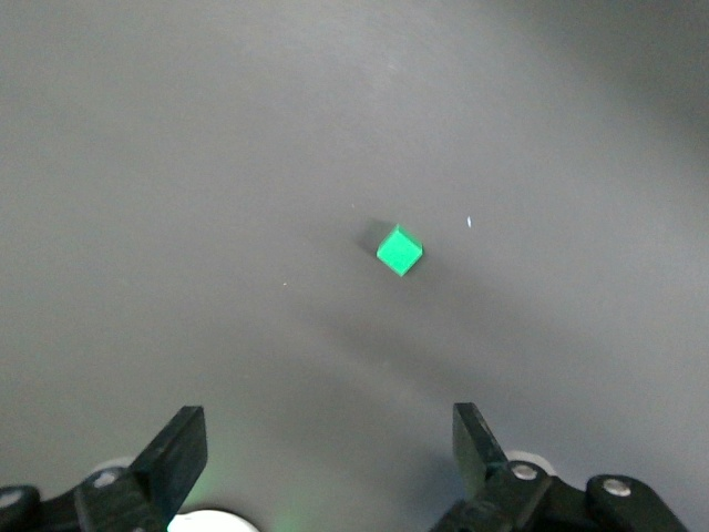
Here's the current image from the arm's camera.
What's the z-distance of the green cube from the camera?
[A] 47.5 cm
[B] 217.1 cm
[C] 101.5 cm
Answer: A
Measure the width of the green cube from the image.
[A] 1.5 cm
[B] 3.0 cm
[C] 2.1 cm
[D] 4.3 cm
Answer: D
